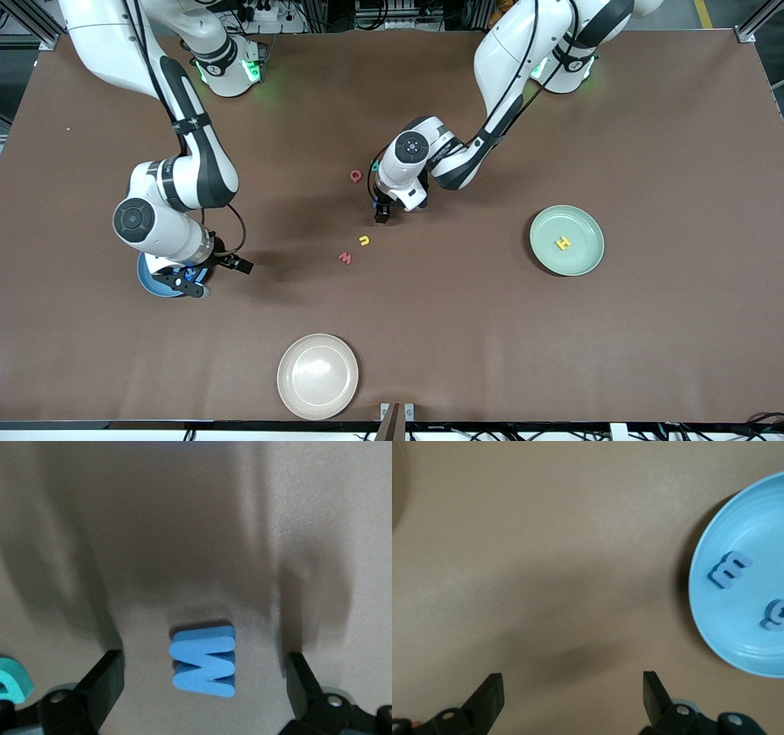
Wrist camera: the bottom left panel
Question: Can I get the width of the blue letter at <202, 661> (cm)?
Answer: It's about 2.9 centimetres across.

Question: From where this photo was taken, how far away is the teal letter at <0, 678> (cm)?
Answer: Roughly 15.1 centimetres.

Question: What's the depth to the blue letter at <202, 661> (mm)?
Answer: It's about 140 millimetres away.

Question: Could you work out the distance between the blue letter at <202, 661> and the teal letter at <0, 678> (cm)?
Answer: They're about 10.8 centimetres apart.

